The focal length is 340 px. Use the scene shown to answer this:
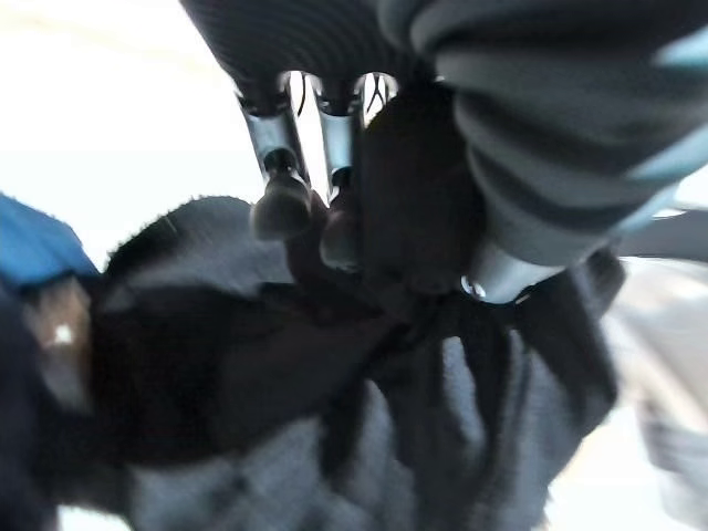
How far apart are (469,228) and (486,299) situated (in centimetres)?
2.3

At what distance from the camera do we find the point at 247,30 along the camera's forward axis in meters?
0.070

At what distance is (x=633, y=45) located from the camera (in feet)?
0.133

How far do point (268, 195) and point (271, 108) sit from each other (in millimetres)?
24

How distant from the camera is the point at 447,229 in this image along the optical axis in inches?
3.52

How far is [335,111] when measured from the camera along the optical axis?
10.0 cm

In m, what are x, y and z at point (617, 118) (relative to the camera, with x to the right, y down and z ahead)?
(0.035, -0.023, 0.047)

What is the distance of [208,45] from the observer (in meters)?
0.077

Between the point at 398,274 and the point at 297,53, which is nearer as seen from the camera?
the point at 297,53

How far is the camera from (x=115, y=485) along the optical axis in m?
0.124

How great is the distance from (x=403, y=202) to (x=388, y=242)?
0.012m

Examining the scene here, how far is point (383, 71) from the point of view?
0.080 meters

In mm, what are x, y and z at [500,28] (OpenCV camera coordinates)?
(19, -34, 46)

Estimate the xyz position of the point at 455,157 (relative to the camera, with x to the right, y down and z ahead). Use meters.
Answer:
(0.023, -0.031, 0.085)

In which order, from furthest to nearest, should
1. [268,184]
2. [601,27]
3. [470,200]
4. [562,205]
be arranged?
1. [268,184]
2. [470,200]
3. [562,205]
4. [601,27]

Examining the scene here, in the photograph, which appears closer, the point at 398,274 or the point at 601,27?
the point at 601,27

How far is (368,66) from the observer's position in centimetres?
7.9

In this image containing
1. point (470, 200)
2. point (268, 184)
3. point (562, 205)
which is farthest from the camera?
point (268, 184)

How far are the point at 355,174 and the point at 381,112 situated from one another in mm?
27

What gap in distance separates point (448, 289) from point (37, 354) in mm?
146

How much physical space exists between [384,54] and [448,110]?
0.79 inches

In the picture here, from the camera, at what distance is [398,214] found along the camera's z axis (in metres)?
0.095
